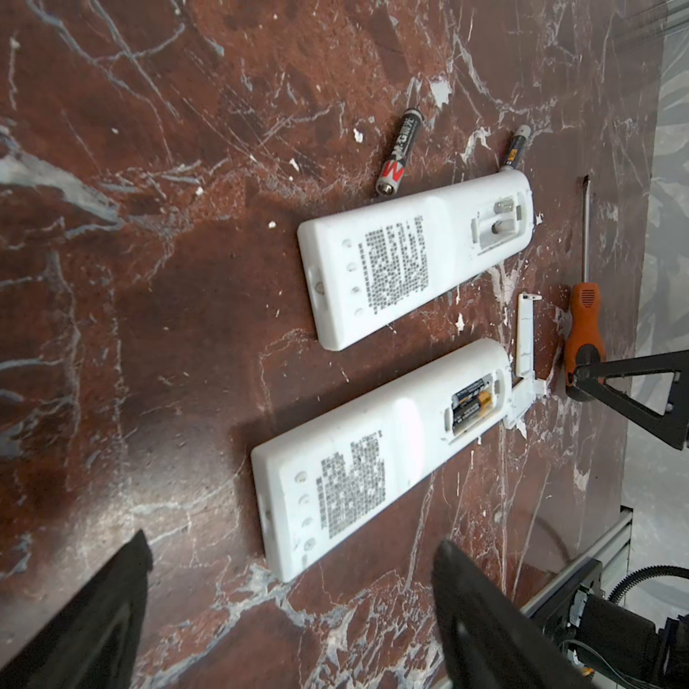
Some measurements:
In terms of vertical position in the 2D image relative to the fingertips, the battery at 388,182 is further up.
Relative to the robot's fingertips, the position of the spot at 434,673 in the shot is lower.
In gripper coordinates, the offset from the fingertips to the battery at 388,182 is 5 cm to the right, 7 cm up and 13 cm forward.
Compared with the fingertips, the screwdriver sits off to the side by 27 cm to the right.
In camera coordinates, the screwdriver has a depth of 35 cm.
